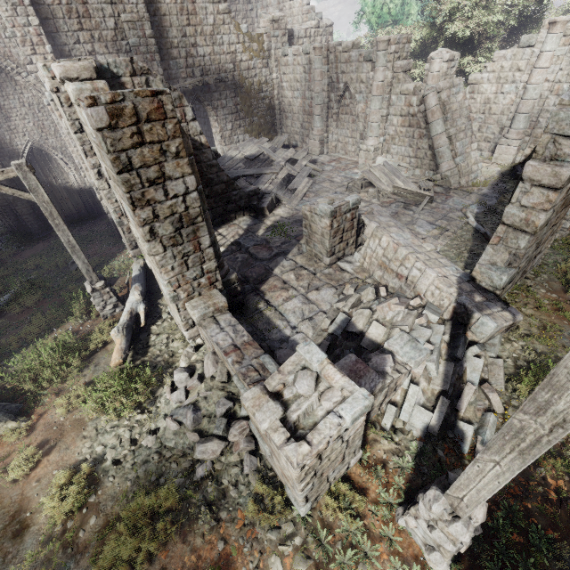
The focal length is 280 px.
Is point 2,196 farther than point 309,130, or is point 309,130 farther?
point 309,130

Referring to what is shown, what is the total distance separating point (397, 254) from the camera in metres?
7.92

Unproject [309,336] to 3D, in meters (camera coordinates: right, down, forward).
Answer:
(0.64, 1.33, 7.41)

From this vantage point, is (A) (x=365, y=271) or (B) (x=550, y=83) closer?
(A) (x=365, y=271)

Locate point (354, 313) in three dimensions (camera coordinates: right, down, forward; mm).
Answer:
(1807, 725, 7367)

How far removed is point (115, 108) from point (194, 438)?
596cm

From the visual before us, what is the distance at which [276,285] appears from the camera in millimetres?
9141

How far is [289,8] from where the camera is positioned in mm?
23438

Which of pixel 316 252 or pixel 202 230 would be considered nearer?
pixel 202 230

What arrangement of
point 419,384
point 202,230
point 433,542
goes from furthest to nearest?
point 202,230
point 419,384
point 433,542

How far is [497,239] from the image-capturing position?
6934mm

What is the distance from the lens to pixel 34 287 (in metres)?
11.2

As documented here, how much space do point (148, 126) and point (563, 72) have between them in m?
18.8

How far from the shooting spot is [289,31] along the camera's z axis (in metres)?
20.2

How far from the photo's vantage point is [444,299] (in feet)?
22.8

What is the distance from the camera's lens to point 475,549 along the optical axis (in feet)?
13.3

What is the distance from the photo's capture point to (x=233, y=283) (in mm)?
7805

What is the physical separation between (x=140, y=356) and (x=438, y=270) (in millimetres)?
8250

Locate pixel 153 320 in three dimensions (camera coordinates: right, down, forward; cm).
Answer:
(-411, 110, 891)

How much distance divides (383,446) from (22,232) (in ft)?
68.5

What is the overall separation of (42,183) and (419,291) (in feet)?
65.9

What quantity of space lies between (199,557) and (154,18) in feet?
74.6

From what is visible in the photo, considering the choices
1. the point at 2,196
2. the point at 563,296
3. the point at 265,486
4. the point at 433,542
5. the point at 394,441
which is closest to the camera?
the point at 433,542
